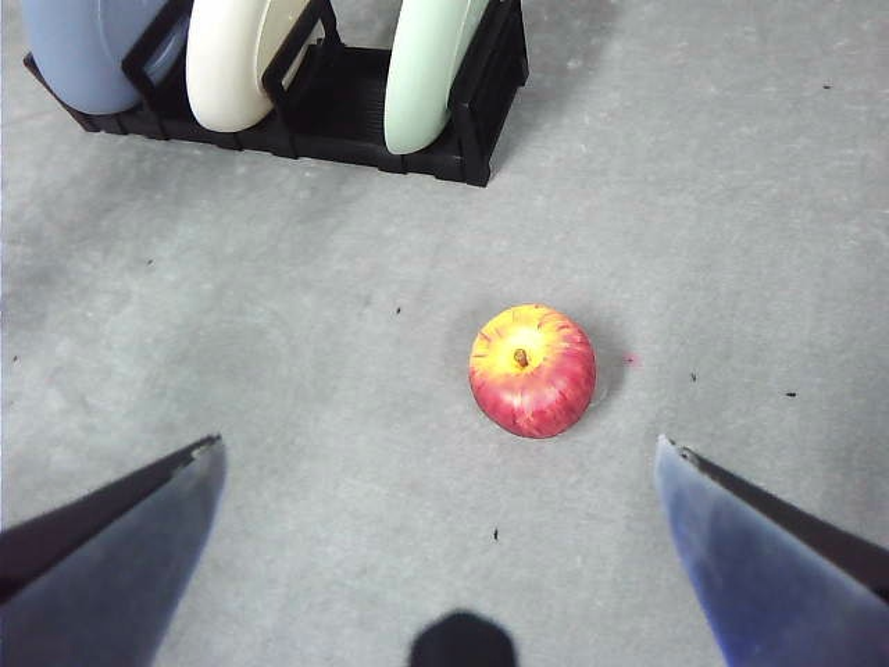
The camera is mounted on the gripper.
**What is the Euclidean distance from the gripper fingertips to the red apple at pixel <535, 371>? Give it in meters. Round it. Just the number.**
0.20

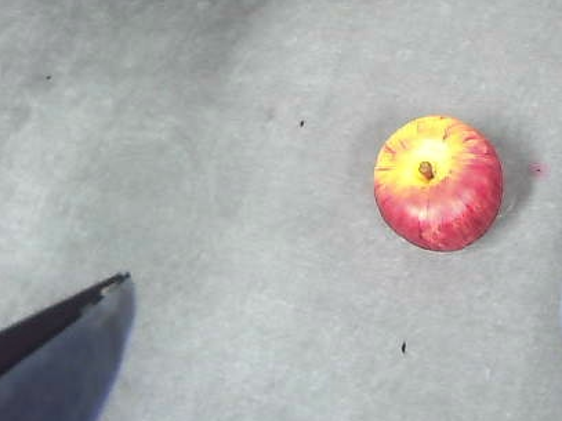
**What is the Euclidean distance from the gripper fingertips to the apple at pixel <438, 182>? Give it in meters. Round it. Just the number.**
0.19

